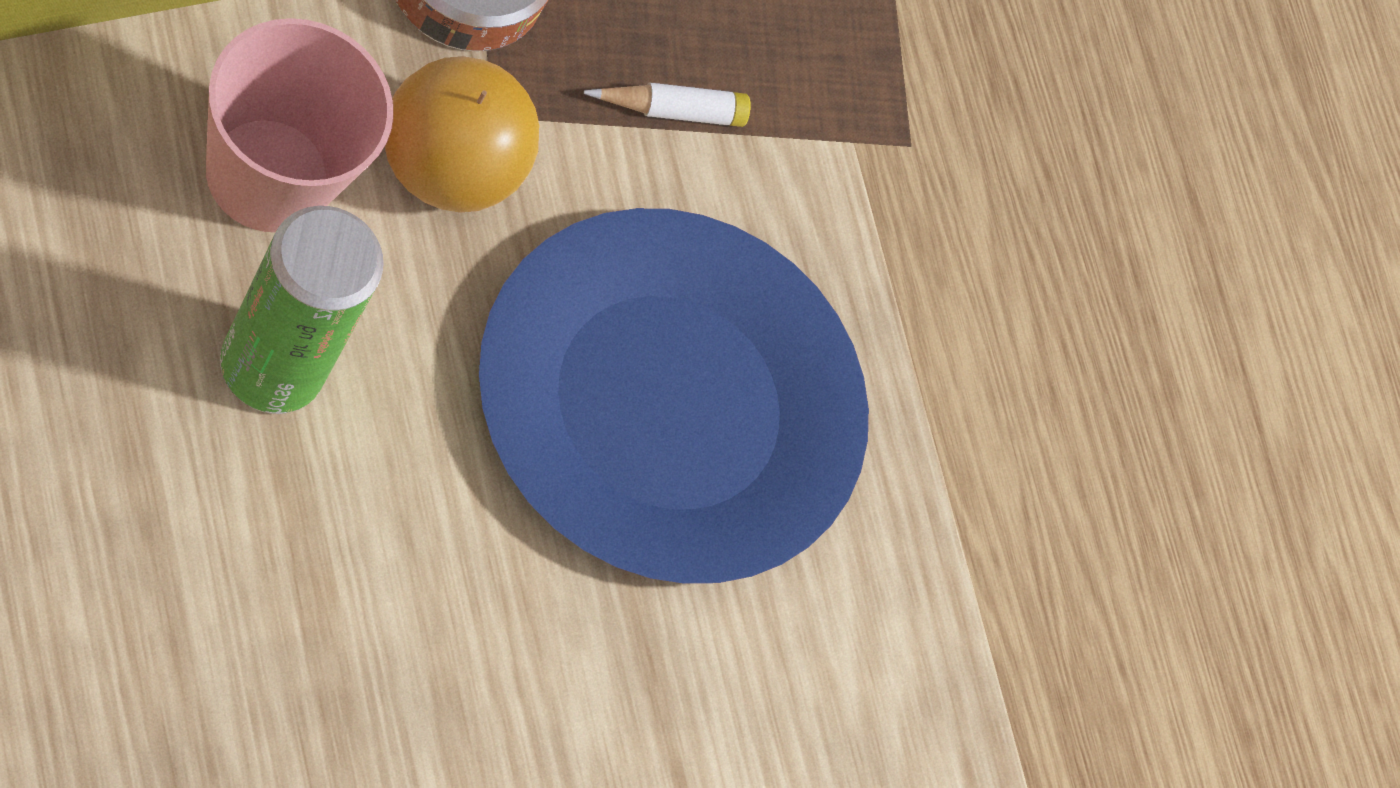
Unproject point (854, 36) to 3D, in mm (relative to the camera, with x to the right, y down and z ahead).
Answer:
(83, -193, 2053)

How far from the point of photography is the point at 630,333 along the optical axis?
193.7cm

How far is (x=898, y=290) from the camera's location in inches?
121.61

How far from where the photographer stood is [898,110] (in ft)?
6.70

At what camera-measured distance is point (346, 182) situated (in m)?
1.84

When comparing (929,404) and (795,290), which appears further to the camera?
(929,404)

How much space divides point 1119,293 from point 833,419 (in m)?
1.25

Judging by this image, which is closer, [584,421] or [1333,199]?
[584,421]

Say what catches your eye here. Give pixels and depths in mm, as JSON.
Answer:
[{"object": "marker", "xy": [680, 103], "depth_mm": 1984}, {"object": "cup", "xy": [292, 120], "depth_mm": 1921}]

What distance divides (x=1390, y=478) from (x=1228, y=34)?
1.373 feet

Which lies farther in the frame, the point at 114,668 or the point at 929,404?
the point at 929,404

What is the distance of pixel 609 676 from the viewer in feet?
6.12

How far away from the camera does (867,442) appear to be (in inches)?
76.35

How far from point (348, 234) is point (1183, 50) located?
1627mm

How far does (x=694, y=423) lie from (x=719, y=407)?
0.02m

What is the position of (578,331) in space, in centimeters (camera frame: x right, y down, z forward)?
(-6.2, -3.2, 192.8)

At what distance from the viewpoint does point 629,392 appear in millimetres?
1924

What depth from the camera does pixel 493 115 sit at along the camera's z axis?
74.18 inches
